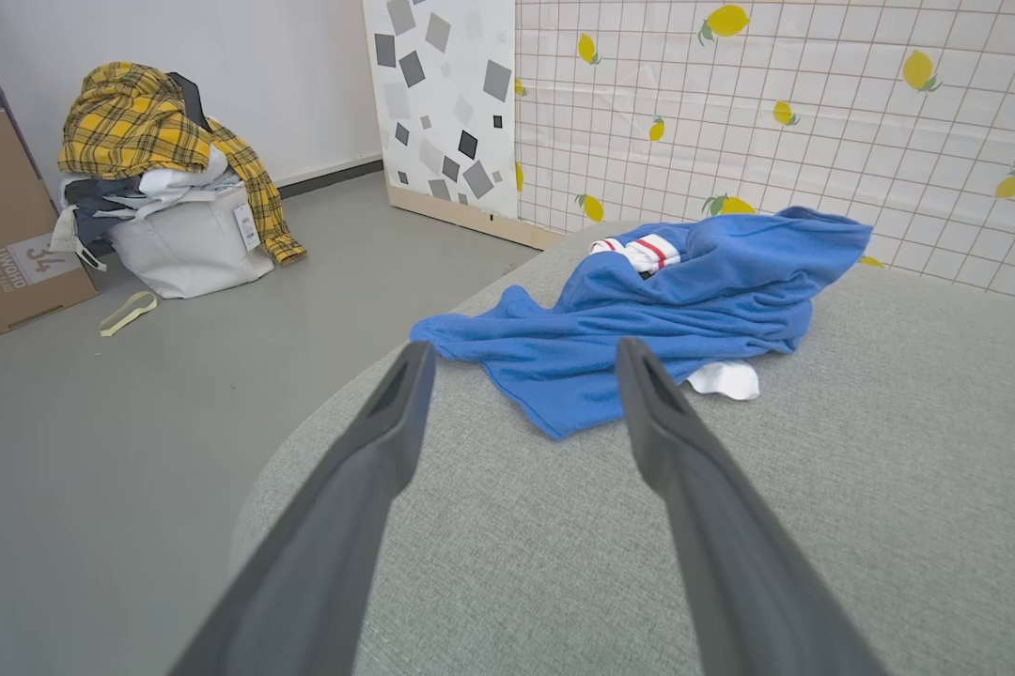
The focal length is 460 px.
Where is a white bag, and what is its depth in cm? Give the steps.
Pixel: (180, 247)
Edges: (176, 205), (205, 293)
Apparent span = √((205 − 176)² + (293 − 205)²) = 93 px
Actual span ≈ 22.7 cm
Distance from the camera = focal length × actual span ÷ apparent span = 460 × 22.7 ÷ 93 = 112.3 cm
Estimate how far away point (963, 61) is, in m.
0.649
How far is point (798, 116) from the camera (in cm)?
80.9
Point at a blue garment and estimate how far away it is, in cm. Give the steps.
Pixel: (719, 308)
Edges: (489, 376), (870, 230)
Apparent span = √((870 − 489)² + (376 − 230)²) = 408 px
Actual span ≈ 25.9 cm
Distance from the camera = focal length × actual span ÷ apparent span = 460 × 25.9 ÷ 408 = 29.2 cm
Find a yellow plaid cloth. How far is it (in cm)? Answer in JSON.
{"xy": [130, 134], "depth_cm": 95.3}
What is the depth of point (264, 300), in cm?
115.5
